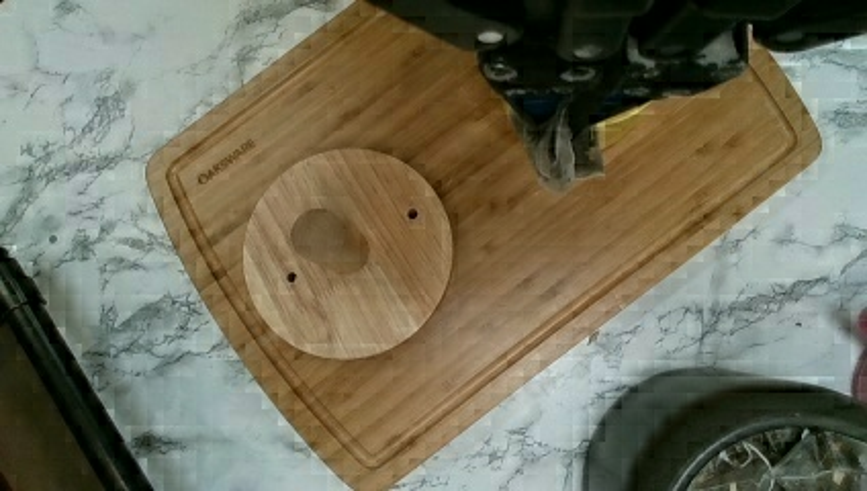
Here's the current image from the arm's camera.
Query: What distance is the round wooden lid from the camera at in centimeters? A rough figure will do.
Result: 38
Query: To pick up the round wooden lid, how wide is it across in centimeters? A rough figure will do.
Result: 14
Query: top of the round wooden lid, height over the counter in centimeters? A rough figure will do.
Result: 11
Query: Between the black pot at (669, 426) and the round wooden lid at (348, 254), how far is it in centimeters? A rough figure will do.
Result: 20
